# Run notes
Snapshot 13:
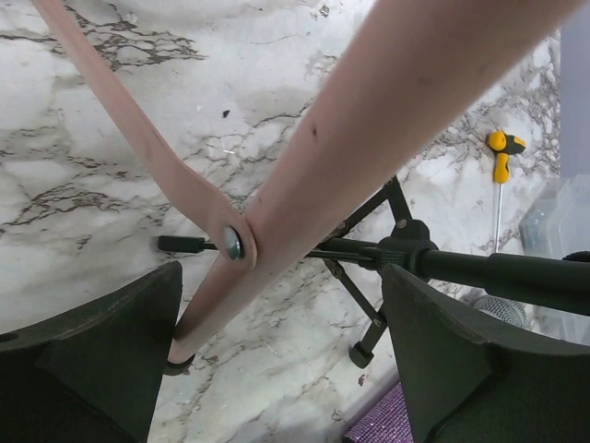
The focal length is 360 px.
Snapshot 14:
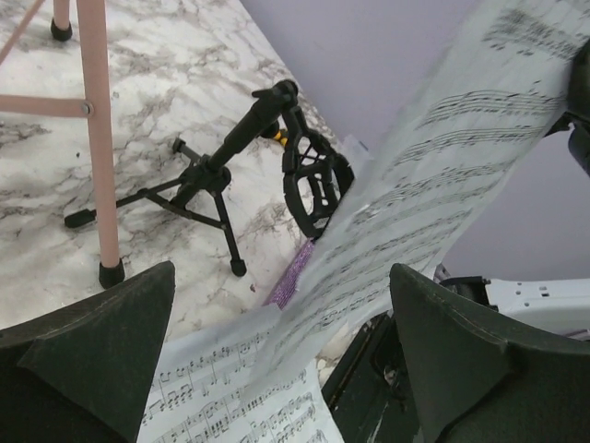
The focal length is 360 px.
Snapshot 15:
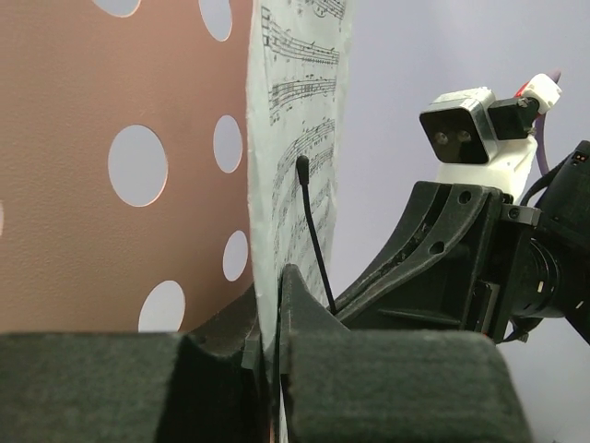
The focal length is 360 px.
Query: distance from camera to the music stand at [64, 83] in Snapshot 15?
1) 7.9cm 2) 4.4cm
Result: 1) 7.9cm
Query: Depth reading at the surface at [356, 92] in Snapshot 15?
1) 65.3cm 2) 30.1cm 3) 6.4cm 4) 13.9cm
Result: 1) 65.3cm
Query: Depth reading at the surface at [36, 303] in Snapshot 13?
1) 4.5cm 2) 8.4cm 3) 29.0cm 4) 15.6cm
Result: 4) 15.6cm
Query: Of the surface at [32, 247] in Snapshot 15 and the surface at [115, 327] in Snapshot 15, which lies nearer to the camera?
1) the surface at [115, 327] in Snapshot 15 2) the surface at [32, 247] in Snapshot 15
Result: 2) the surface at [32, 247] in Snapshot 15
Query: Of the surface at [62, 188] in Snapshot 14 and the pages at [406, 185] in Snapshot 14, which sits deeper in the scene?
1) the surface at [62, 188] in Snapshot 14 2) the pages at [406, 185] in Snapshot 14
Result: 1) the surface at [62, 188] in Snapshot 14
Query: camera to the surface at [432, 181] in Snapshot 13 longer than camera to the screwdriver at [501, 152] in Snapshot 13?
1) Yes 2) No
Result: 2) No
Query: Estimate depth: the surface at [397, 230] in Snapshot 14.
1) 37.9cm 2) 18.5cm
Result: 2) 18.5cm
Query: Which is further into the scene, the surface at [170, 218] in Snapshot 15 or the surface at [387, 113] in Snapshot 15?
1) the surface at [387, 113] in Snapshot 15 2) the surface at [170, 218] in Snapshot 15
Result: 1) the surface at [387, 113] in Snapshot 15
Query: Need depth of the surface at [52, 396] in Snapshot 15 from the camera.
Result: 3.0cm.
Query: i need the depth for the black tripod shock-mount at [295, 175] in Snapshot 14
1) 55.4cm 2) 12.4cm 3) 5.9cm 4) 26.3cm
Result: 4) 26.3cm
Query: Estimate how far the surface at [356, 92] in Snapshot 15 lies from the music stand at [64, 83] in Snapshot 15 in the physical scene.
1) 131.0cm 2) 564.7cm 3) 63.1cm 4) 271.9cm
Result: 3) 63.1cm
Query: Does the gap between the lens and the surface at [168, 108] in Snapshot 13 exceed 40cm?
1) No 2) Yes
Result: 1) No
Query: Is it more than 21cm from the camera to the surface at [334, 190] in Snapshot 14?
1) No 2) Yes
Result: 2) Yes
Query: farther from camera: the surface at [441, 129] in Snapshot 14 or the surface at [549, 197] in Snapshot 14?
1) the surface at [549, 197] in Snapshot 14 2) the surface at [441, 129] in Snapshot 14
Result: 1) the surface at [549, 197] in Snapshot 14
